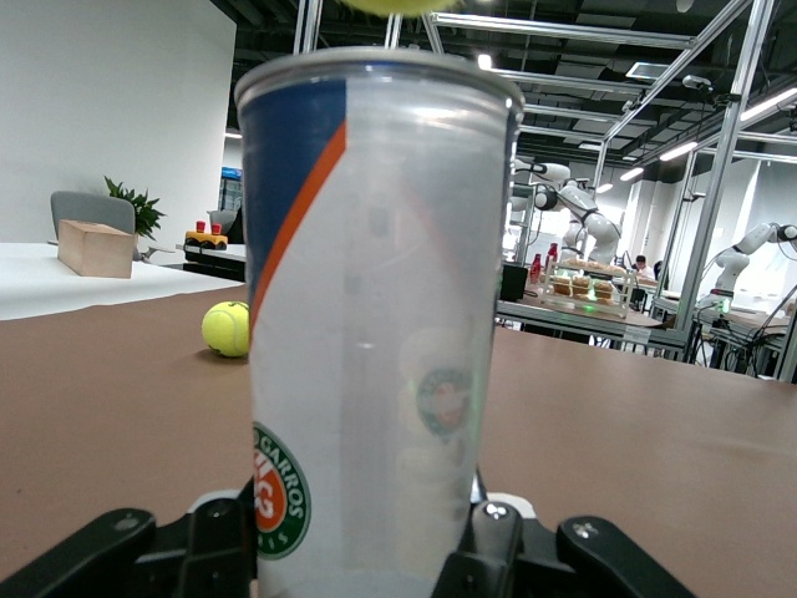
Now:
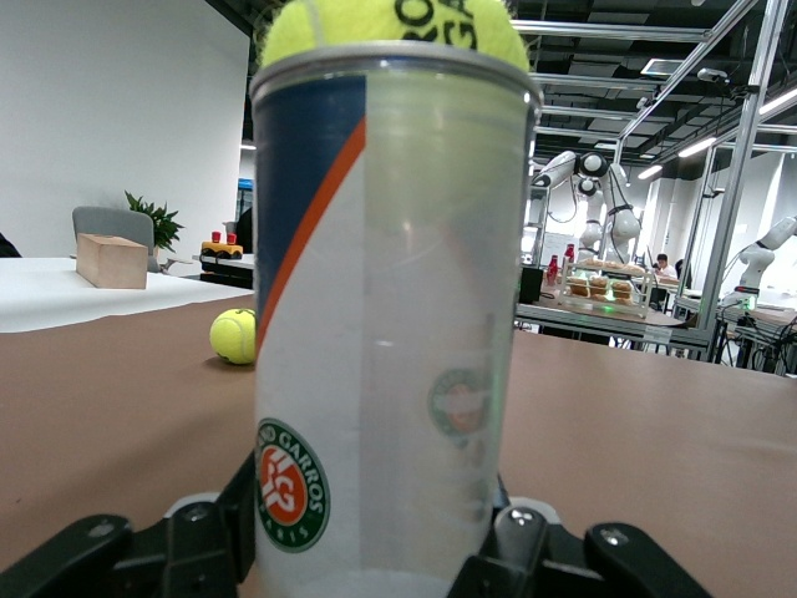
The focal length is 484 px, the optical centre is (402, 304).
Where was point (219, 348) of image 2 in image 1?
[211, 340]
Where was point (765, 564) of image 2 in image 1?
[739, 556]
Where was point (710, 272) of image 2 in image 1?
[689, 274]
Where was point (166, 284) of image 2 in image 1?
[151, 274]
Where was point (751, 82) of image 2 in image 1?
[733, 91]
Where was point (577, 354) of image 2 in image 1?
[558, 352]
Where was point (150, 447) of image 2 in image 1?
[146, 439]
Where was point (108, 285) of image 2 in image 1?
[92, 274]
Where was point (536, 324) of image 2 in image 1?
[518, 322]
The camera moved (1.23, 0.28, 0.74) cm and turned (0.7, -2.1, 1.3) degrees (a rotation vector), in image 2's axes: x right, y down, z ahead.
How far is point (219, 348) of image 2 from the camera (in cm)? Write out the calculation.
Match in image 1: (211, 340)
Lens distortion: small
With the camera's turn undone = (211, 340) rotated by (-0.7, 2.1, -1.3) degrees = (232, 349)
Parallax in x = 232 - 219 = 13 px
Pixels from centre = 232 - 402 = -170 px
Depth = (focal length × move right - pixels from centre × move ahead) / parallax = (484 × 1.23 - (-170) × 0.74) / 13 = (595.32 - (-125.8)) / 13 = 721.12 / 13 = 55.5 cm
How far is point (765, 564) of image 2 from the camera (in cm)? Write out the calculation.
Match in image 1: (739, 556)
Lens distortion: small
With the camera's turn undone = (739, 556) rotated by (-0.7, 2.1, -1.3) degrees = (774, 562)
Parallax in x = 774 - 765 = 9 px, too small to triangulate
Estimated depth ≈ 30.2 cm
